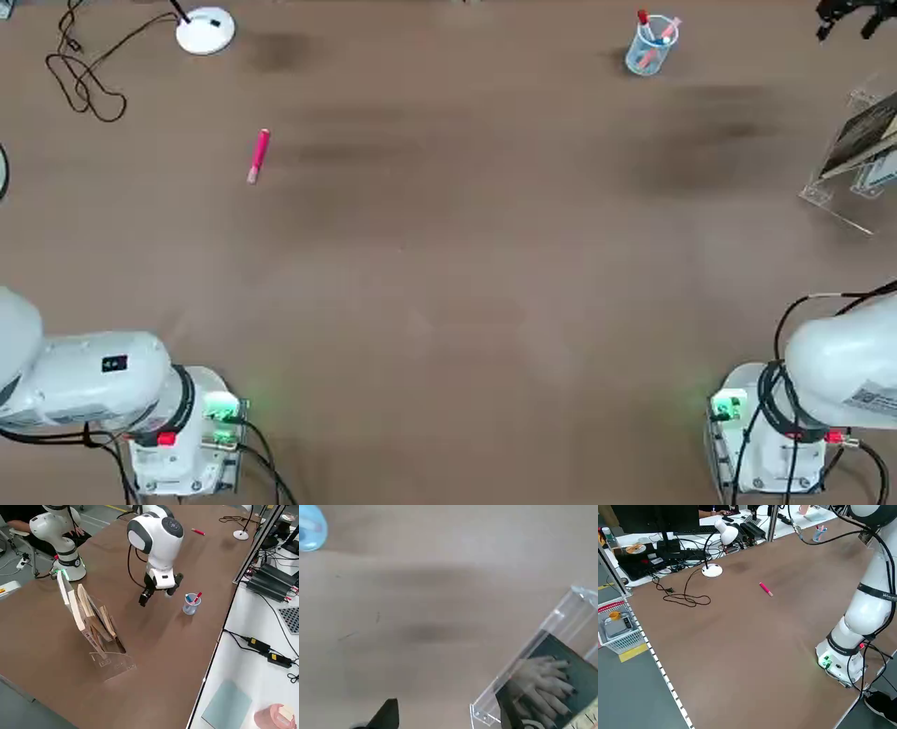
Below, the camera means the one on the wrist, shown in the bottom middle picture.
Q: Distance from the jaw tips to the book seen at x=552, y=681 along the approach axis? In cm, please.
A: 16 centimetres
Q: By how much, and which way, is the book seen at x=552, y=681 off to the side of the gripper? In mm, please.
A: right 147 millimetres
